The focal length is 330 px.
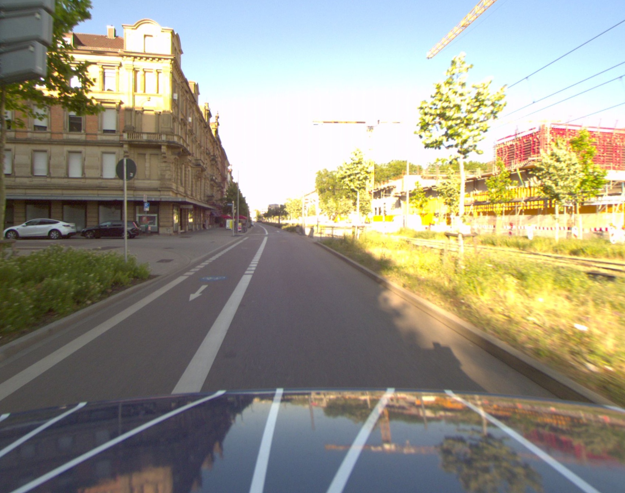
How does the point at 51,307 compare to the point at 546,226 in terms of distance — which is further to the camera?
the point at 546,226

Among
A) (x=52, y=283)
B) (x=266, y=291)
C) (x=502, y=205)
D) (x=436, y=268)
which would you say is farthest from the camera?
(x=502, y=205)

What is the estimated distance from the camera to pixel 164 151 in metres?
27.2

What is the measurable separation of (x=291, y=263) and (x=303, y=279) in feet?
10.2

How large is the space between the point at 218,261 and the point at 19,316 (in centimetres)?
870

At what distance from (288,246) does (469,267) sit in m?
12.4

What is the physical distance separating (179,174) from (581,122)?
43.9 meters

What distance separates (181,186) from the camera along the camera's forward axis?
3357 centimetres

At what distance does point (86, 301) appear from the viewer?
18.2 feet

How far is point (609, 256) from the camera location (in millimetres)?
14242

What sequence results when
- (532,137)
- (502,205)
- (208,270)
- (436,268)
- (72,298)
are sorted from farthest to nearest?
(502,205), (532,137), (208,270), (436,268), (72,298)

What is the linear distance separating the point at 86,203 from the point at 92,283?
2637 centimetres

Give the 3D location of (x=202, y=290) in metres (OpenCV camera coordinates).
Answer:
(-2.69, 1.05, 7.67)

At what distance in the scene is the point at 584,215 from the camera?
30.9 m

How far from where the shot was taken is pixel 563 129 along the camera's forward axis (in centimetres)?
3811

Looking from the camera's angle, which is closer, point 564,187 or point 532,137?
point 564,187

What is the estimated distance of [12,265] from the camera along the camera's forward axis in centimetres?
656

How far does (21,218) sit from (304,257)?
1085 inches

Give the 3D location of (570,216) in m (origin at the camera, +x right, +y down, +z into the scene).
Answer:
(20.96, -2.63, 29.42)

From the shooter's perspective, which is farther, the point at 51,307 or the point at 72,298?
the point at 72,298

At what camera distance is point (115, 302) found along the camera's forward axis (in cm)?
627

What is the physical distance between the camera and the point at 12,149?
82.2ft

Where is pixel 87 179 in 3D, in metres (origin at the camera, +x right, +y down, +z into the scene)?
(-20.02, -5.94, 26.76)
